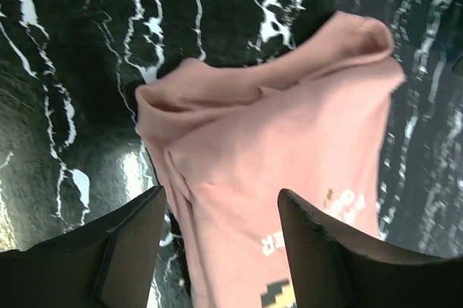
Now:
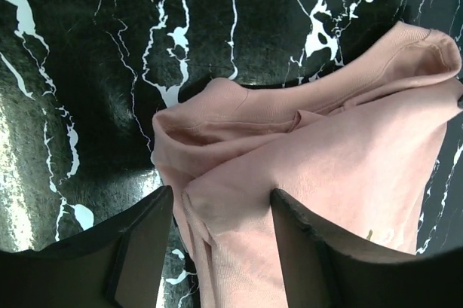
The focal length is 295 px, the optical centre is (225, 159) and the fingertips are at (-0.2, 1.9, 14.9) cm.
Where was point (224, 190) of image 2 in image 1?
[196, 146]
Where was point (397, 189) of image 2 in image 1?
[351, 154]
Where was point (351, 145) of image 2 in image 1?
[306, 114]
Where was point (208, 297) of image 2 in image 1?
[192, 252]
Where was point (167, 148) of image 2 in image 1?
[149, 117]
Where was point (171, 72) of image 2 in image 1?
[149, 55]
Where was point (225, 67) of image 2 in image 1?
[193, 51]
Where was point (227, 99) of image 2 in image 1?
[197, 76]
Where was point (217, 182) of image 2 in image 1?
[193, 141]
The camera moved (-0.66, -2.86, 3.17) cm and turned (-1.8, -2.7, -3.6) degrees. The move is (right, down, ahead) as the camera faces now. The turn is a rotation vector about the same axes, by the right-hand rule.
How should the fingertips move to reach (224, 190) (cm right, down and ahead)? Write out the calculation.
In image 1: (196, 146)
Lens distortion: small
Without the rotation = (196, 146) rotated by (1.8, 2.7, 3.6) degrees = (211, 135)
Shift in y = 135 - 190 = -55 px
Pixels from centre = 135 - 159 = -24 px
Depth = (focal length * move down - pixels from centre * move ahead) / shift = (295 * (-2.86) - (-24) * 3.17) / (-55) = (-843.7 - (-76.08)) / (-55) = -767.62 / (-55) = 14.0 cm
Right of the camera = (x - centre x) * depth / focal length = (224 - 225) * 14.0 / 295 = 0.0 cm
Down from the camera = (y - centre y) * depth / focal length = (190 - 159) * 14.0 / 295 = 1.5 cm
Offset = (right, down, depth) - fingertips = (0.0, 1.5, 14.0) - (-0.2, 1.9, 14.9) = (0.2, -0.4, -0.9) cm
Would closing now pinch that exact spot? yes
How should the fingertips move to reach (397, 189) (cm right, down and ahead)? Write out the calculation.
In image 1: (351, 154)
Lens distortion: small
Without the rotation = (351, 154) rotated by (1.8, 2.7, 3.6) degrees = (368, 153)
Shift in y = 153 - 189 = -36 px
Pixels from centre = 153 - 159 = -6 px
Depth = (focal length * move down - pixels from centre * move ahead) / shift = (295 * (-2.86) - (-6) * 3.17) / (-36) = (-843.7 - (-19.02)) / (-36) = -824.68 / (-36) = 22.9 cm
Right of the camera = (x - centre x) * depth / focal length = (397 - 225) * 22.9 / 295 = 13.4 cm
Down from the camera = (y - centre y) * depth / focal length = (189 - 159) * 22.9 / 295 = 2.3 cm
Offset = (right, down, depth) - fingertips = (13.4, 2.3, 22.9) - (-0.2, 1.9, 14.9) = (13.6, 0.4, 8.0) cm
Would closing now pinch that exact spot? no
